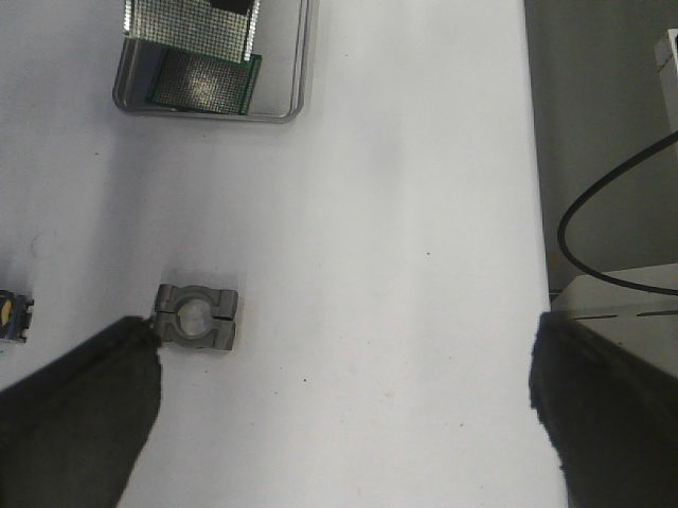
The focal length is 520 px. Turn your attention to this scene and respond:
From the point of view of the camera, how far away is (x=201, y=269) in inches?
14.32

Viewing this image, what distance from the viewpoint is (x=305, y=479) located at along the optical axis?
12.68 inches

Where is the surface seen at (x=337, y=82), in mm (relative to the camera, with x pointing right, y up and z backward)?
(-2, 118, -414)

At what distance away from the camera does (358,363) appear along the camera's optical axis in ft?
1.130

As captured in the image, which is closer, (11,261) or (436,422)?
(436,422)

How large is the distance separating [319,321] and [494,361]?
0.119 m

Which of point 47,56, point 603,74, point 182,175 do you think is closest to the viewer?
point 182,175

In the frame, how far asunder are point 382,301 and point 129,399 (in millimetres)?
280

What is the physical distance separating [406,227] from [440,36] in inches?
6.67

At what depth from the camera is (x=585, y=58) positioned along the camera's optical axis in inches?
50.39

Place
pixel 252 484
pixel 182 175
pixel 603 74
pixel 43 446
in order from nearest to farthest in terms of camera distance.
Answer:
pixel 43 446 < pixel 252 484 < pixel 182 175 < pixel 603 74

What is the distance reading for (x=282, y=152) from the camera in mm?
394

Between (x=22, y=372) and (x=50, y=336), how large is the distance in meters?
0.027

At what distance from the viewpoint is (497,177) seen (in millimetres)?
388

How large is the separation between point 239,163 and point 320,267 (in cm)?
10.1

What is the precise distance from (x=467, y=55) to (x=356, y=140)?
0.119 metres

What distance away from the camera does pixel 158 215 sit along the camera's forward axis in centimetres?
37.7

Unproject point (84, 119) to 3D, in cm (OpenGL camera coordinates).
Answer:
(-19.6, 8.5, -40.1)

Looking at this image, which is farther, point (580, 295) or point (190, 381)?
point (580, 295)

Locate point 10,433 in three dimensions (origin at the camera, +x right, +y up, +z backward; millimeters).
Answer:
(-39, -24, -62)

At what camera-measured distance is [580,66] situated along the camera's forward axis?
4.178 feet

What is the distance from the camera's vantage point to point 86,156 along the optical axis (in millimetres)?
391

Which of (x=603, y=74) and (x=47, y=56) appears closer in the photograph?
(x=47, y=56)
